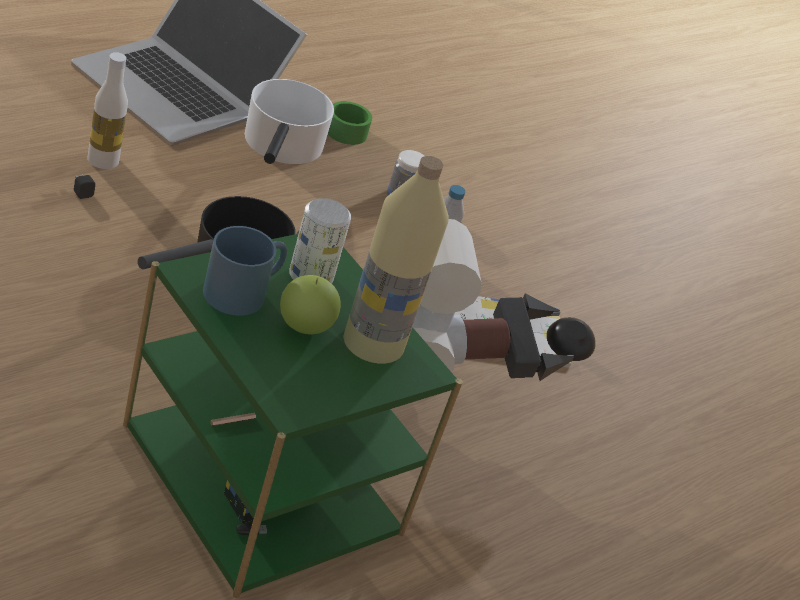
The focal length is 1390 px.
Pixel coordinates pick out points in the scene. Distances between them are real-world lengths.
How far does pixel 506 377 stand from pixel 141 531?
75.9 cm

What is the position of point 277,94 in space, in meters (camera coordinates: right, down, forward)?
(-0.255, -0.428, 2.894)

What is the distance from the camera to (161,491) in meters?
2.080

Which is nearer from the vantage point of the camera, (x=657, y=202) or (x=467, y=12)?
(x=657, y=202)

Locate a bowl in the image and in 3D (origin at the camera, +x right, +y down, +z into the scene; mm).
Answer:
(571, 338), at (288, 65, 2328)

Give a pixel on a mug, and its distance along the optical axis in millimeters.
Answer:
[238,280], 1880 millimeters

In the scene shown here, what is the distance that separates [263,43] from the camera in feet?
9.533

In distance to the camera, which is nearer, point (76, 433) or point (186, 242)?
point (76, 433)

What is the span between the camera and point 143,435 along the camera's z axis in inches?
84.09

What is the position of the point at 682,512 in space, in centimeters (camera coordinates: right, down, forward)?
(47.4, 35.6, 232.9)

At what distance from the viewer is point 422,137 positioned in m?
3.021

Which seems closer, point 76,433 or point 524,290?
point 76,433

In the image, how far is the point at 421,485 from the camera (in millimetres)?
2060

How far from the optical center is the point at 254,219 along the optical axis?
256.1cm

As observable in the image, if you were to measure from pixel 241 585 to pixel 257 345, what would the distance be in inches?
13.64

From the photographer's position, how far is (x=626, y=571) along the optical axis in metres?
2.194

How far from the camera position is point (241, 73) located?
2.921 m

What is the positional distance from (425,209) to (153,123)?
116.7 cm

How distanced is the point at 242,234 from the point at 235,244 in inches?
0.78
